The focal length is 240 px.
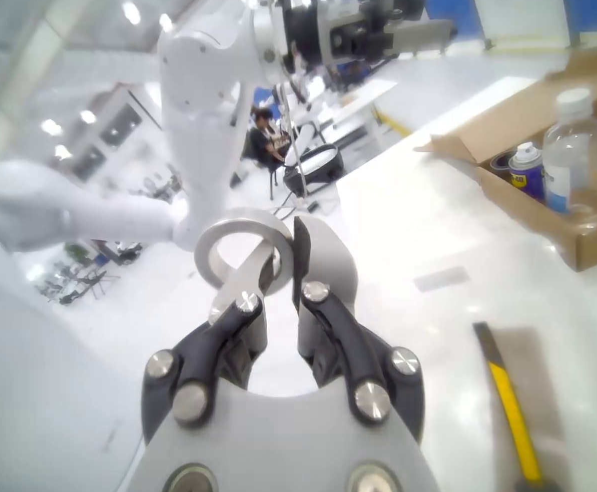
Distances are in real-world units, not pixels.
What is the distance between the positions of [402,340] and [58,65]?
581.3 centimetres

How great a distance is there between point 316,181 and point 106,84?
14.128 ft

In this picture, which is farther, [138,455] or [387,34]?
[138,455]

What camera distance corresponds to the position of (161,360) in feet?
0.224

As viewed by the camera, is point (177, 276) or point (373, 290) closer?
point (373, 290)

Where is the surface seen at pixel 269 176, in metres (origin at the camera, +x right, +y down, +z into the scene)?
(-0.520, -1.157, 4.033)

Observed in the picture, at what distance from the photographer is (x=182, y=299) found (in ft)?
9.238

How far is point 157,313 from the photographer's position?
2891 millimetres

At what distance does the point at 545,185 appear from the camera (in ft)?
0.955

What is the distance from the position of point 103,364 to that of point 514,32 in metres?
4.650

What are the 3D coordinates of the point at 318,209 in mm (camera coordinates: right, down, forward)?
(193, -390, 2664)

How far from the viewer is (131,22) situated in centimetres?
347.4

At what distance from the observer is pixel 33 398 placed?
230 millimetres

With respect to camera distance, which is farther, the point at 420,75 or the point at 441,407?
the point at 420,75

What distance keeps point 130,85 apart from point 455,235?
577.4cm

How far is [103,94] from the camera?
3.959m

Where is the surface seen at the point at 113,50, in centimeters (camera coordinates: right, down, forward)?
(-311.6, -330.1, 360.9)

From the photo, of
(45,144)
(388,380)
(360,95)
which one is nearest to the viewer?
(388,380)

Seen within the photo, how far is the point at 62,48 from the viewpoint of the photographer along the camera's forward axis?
3200mm

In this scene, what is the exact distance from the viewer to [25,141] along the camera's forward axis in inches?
143.91

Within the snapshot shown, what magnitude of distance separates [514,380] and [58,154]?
6.406m

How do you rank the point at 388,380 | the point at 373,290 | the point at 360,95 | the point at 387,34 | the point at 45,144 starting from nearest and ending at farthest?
the point at 388,380 → the point at 387,34 → the point at 373,290 → the point at 360,95 → the point at 45,144

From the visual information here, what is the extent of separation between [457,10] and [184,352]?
17.246 feet
